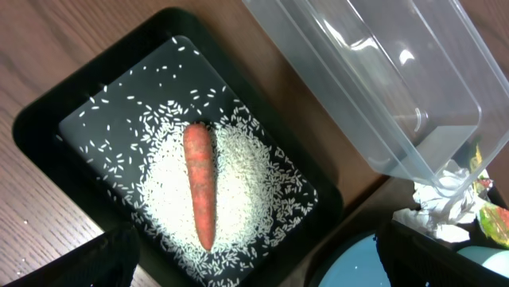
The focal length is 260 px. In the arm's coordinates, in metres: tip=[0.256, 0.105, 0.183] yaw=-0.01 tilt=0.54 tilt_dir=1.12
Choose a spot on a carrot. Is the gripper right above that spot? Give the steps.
Carrot: pixel (196, 138)
Spot straight below the gripper: (212, 181)
Gap right in the picture ~ -0.016 m
Gap up in the picture ~ 0.043 m
Picture right, in the arm's axes = (cos(yaw), sin(yaw)) = (cos(-0.01), sin(-0.01)) = (1.000, -0.010)
Picture up, in the arm's axes = (-sin(yaw), cos(yaw)) = (0.010, 1.000)
Move = gap right * picture right + gap up * picture up = -0.016 * (1.000, -0.010) + 0.043 * (0.010, 1.000) = (-0.016, 0.043) m
Goal = tip + move = (0.256, 0.105) + (-0.016, 0.043) = (0.240, 0.148) m
Distance to move = sqrt((-0.016)**2 + 0.043**2) = 0.046 m
Lined up (within 0.02 m)? 0.046 >= 0.02, so no
